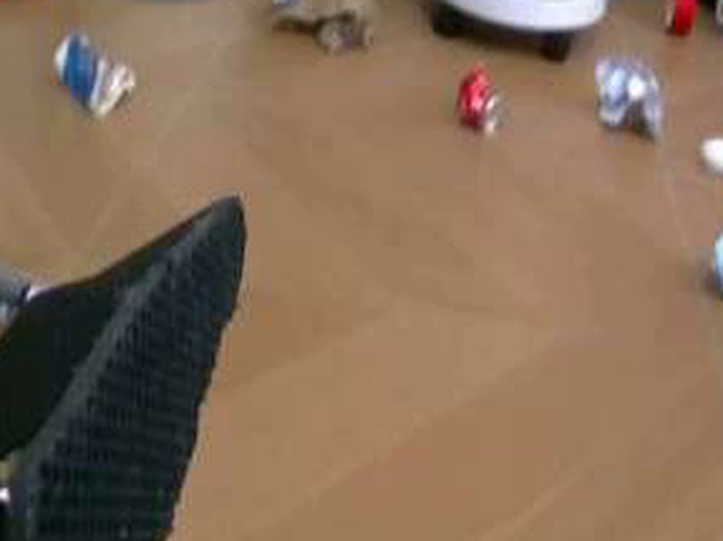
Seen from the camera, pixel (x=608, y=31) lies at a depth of 173.8 centimeters.
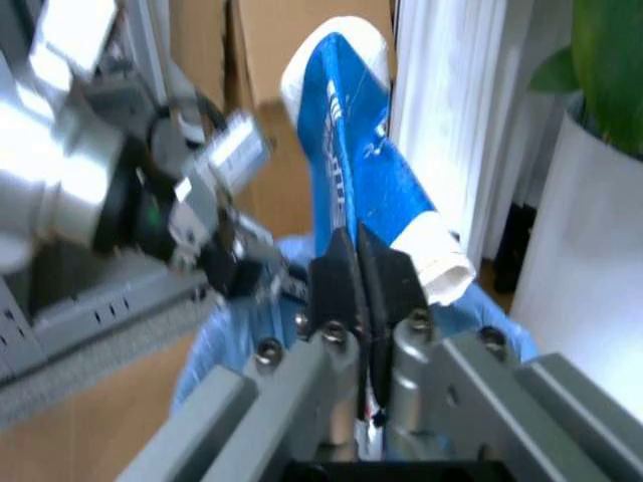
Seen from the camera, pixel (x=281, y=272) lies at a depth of 26.5 centimeters.
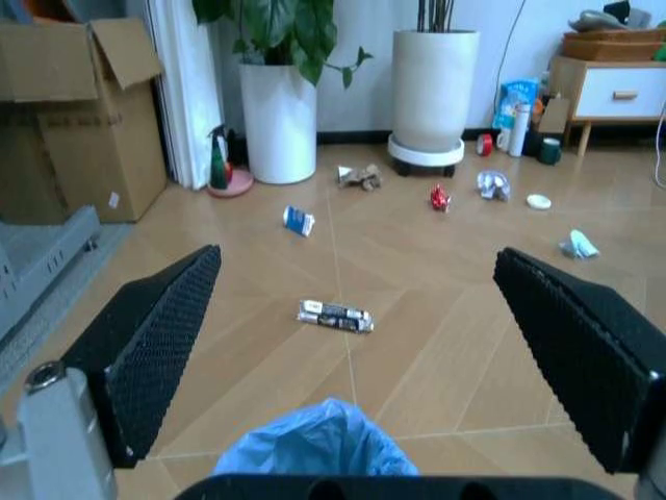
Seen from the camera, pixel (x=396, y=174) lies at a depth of 172.8 centimeters.
